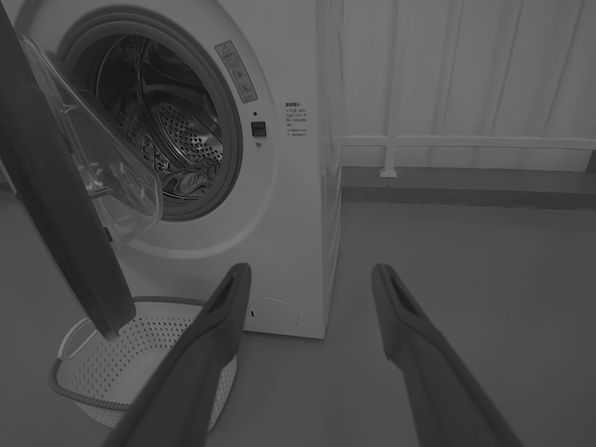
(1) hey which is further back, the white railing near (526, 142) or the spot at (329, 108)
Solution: the white railing near (526, 142)
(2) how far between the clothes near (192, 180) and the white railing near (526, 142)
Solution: 112.8 cm
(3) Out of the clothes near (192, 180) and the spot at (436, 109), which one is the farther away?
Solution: the spot at (436, 109)
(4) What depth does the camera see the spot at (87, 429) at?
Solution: 50.5 cm
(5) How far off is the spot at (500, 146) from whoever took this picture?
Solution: 108.7 cm
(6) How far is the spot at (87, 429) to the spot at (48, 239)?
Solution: 48.6 cm
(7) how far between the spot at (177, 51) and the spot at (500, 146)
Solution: 112.9 cm
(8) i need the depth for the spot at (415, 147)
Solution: 120.9 cm
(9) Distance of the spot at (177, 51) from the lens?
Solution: 40.0 cm
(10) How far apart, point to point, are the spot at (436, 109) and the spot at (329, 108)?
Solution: 79.8 cm
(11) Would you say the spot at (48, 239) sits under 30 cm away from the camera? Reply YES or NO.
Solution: YES
